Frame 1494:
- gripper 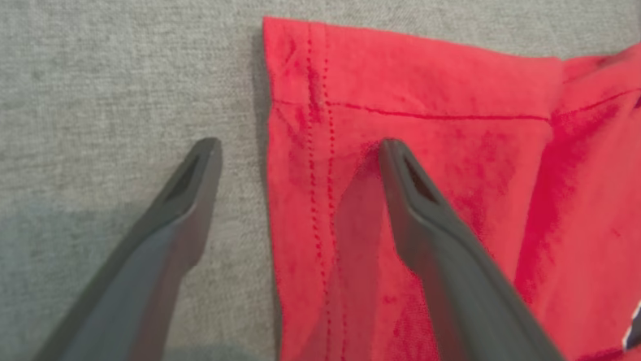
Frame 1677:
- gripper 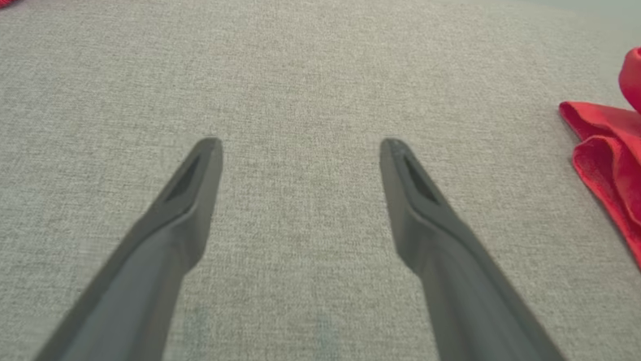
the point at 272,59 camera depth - 0.251 meters
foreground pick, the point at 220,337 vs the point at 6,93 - the point at 220,337
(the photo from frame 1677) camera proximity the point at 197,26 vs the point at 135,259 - the point at 135,259
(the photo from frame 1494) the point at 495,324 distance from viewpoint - 0.066 meters
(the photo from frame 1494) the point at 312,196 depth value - 0.108 meters
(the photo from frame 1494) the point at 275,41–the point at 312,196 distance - 0.043 meters
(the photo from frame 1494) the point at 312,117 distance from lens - 0.106 meters
